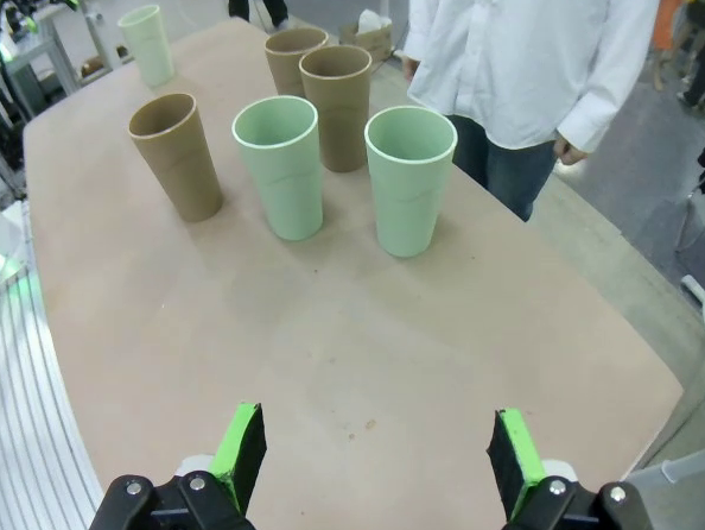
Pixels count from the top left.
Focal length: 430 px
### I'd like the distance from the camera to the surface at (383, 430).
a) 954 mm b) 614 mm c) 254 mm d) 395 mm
d) 395 mm

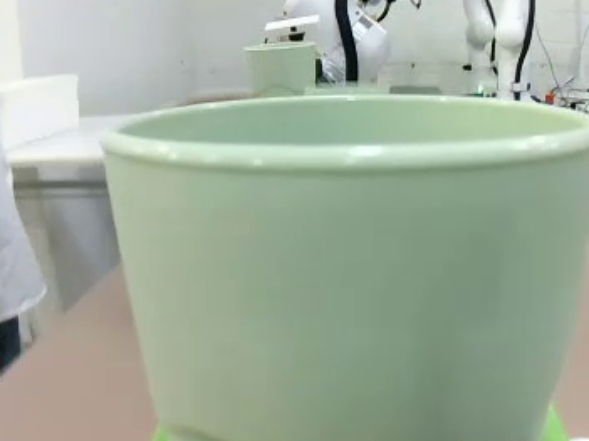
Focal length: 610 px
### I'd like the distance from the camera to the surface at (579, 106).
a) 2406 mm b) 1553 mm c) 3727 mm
a) 2406 mm

